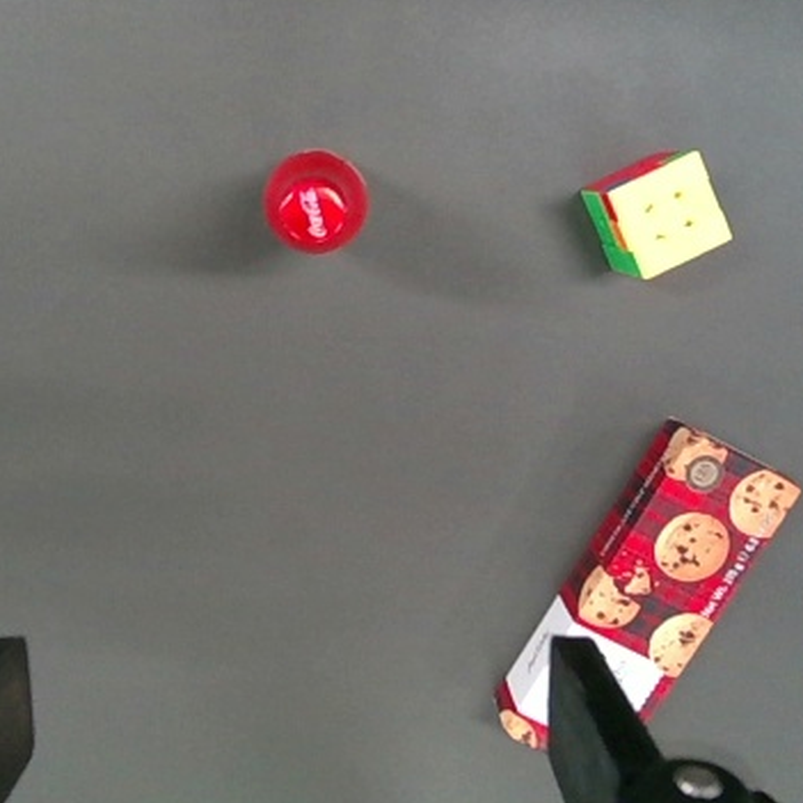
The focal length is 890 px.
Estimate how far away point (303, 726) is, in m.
0.626
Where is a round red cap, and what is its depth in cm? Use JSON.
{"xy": [316, 202], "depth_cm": 36.6}
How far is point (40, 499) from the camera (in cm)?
58.4
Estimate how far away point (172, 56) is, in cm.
52.6
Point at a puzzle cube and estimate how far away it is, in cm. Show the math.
Position in the image: (657, 218)
Edge pixels: (601, 236), (711, 192)
Size in the image = sqrt((711 - 601)**2 + (236 - 192)**2) = 118 px
Actual size ~ 6.6 cm
Depth = focal length * actual size / size in the image = 890 * 6.6 / 118 = 49.8 cm
